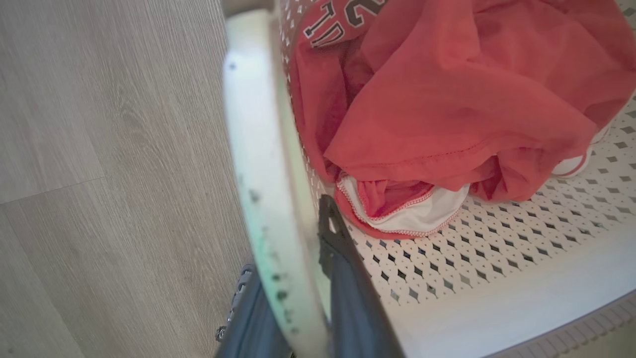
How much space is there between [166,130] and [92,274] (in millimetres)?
297

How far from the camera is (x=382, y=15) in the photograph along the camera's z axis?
122 millimetres

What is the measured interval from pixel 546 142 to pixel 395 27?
116 mm

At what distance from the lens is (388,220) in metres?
0.180

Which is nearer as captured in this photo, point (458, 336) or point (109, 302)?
point (458, 336)

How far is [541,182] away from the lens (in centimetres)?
17.6

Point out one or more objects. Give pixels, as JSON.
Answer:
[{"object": "white side handle", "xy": [263, 149]}]

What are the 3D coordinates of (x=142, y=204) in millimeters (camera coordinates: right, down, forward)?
(-288, 57, 396)

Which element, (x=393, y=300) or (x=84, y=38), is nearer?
(x=393, y=300)

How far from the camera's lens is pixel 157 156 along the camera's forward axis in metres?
0.385

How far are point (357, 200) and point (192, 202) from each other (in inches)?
13.08

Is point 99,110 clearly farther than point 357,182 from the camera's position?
Yes

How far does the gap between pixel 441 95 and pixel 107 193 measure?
1.609 ft

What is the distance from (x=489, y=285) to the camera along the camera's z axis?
152 millimetres

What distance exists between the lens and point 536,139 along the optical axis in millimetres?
138

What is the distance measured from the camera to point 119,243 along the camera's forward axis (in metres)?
0.404

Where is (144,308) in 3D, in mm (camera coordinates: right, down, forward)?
(-317, 256, 432)

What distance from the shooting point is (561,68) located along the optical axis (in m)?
0.148
